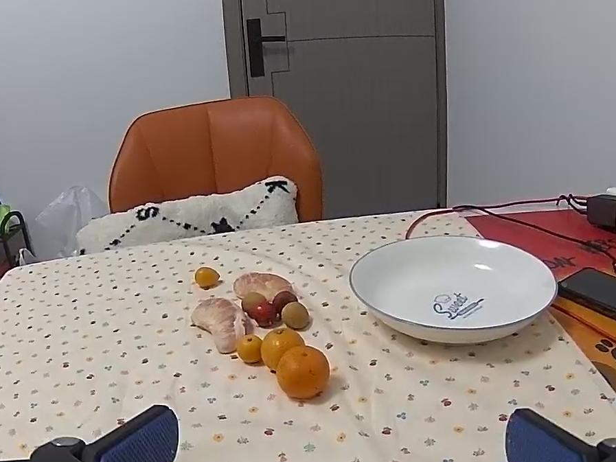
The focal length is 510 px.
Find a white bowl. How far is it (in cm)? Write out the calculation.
Pixel: (518, 275)
Opposite edges: (349, 284), (554, 297)
Span in pixels = sqrt((554 - 349)^2 + (297 - 284)^2) = 205 px
Physical span ≈ 20.0 cm
Depth = focal length * physical span / span in pixels = 510 * 20.0 / 205 = 49.8 cm
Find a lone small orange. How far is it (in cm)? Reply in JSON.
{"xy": [207, 276], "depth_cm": 59.2}
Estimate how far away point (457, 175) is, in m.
2.059
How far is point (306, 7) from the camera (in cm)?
180.4
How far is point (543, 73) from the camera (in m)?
1.269
